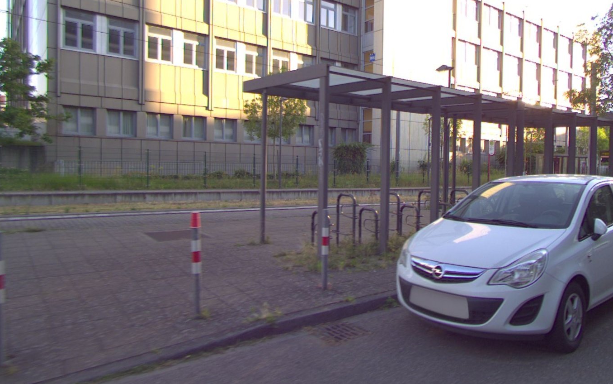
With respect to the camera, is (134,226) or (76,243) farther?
(134,226)

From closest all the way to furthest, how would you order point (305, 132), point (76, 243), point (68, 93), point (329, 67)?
1. point (329, 67)
2. point (76, 243)
3. point (68, 93)
4. point (305, 132)

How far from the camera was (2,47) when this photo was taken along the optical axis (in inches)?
862

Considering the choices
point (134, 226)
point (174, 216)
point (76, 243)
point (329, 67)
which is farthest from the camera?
point (174, 216)

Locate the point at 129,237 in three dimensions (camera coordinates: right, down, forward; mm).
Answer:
(-2850, 698, 7551)

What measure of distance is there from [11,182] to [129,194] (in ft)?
18.0

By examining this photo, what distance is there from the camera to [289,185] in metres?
24.1

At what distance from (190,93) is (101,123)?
5.68 metres

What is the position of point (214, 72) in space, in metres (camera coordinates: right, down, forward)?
(-6.14, -7.80, 30.53)

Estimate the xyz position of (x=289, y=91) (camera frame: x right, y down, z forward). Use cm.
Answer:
(-30, -183, 844)

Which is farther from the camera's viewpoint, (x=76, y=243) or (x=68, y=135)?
(x=68, y=135)

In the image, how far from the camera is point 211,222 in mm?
9292

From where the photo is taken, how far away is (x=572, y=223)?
12.9ft

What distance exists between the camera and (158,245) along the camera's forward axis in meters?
7.01

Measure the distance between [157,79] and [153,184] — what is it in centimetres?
1010

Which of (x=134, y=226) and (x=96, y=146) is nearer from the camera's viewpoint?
(x=134, y=226)

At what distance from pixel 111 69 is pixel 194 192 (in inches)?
509

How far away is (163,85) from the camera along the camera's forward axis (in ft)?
94.3

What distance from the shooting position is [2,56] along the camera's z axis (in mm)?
22381

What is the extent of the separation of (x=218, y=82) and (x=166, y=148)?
556cm

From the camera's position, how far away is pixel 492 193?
16.3 ft

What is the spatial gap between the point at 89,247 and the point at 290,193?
1460 cm

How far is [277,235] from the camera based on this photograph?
8.20m
